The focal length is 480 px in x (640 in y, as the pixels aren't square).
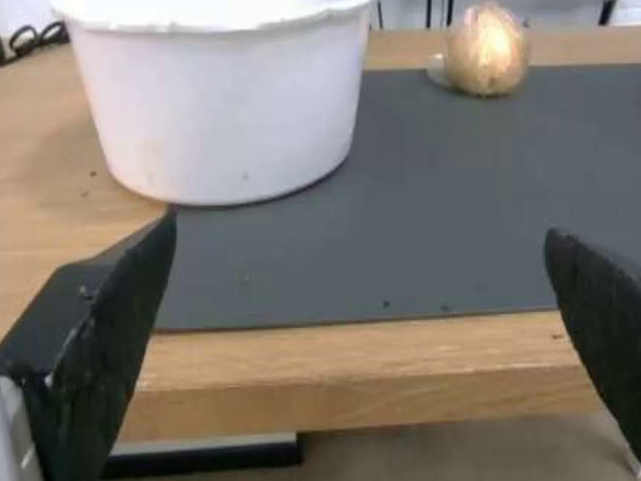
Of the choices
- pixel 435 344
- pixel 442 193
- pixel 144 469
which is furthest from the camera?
pixel 144 469

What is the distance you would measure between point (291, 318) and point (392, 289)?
5.6 centimetres

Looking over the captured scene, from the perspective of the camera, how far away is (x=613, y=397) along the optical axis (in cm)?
10.0

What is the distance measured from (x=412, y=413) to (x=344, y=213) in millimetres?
121

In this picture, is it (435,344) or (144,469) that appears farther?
(144,469)

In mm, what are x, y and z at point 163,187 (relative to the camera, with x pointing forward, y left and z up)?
(313, 102, 26)

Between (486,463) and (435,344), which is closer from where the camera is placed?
(435,344)

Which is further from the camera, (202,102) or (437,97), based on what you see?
(437,97)

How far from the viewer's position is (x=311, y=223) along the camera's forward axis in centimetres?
30.9

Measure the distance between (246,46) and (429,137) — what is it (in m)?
0.202

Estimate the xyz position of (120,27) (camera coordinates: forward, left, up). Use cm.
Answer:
(26.0, 10.8, 8.7)

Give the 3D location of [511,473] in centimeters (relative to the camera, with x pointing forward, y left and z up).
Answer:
(114.5, -45.8, -42.0)

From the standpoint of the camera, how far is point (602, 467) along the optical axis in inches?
45.60

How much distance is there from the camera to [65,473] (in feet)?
0.266

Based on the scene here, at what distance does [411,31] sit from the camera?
2.593 feet

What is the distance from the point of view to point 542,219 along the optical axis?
0.311 meters

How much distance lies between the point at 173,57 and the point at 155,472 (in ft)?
3.497

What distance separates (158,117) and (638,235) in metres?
0.299

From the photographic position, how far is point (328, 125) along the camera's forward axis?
0.330 meters

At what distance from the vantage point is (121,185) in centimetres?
33.9

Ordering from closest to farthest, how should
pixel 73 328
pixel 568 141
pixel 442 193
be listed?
pixel 73 328 < pixel 442 193 < pixel 568 141

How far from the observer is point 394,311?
9.59 inches

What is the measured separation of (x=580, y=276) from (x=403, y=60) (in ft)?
1.832
